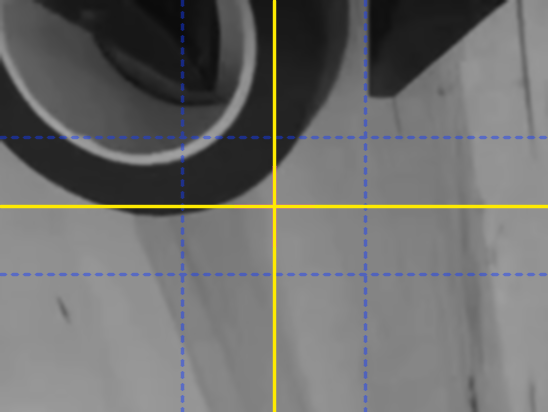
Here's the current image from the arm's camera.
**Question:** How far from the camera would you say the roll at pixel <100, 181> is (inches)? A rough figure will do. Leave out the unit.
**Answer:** 5

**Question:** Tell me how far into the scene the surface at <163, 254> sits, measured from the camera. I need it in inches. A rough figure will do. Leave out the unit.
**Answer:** 6

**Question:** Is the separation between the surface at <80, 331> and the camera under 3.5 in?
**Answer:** no

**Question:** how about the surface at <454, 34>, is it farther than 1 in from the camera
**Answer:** yes

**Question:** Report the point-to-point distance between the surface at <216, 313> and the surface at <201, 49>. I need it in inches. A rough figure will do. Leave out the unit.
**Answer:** 3

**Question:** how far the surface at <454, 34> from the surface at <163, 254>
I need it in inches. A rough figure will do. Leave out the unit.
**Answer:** 4

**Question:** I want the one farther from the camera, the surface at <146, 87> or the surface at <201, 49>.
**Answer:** surface at <146, 87>

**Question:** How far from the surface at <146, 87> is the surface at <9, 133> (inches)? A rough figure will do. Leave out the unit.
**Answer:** 1

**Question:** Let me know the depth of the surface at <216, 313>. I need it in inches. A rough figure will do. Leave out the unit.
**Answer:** 6

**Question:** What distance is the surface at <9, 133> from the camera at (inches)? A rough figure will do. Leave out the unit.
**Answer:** 5

